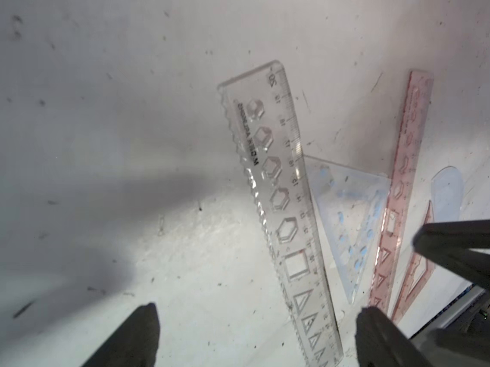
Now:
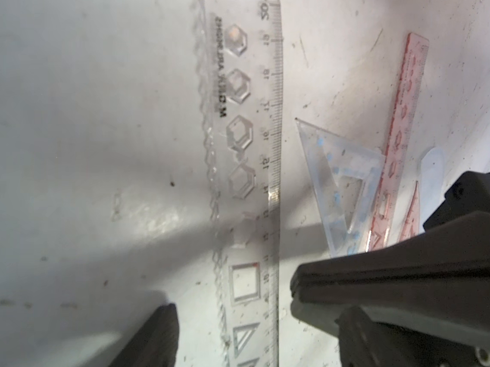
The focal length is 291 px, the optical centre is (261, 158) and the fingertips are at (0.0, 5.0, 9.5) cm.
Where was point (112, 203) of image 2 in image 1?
[158, 224]
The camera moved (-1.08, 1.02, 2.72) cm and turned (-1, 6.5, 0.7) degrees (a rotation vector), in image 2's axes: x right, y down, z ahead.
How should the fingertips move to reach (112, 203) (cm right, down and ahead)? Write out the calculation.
Same point in image 1: (158, 224)
Lens distortion: small, but non-square pixels can throw off triangulation
Estimated depth: about 7.6 cm
Right of the camera = (x - centre x) * depth / focal length = (112 - 261) * 7.6 / 291 = -3.9 cm
Down from the camera = (y - centre y) * depth / focal length = (203 - 158) * 7.6 / 291 = 1.2 cm
From the fingertips = (right, down, depth) - fingertips = (-3.9, 1.2, 7.6) - (0.0, 5.0, 9.5) = (-3.9, -3.8, -1.9) cm
If I closed now, would that point be between the fingertips? no
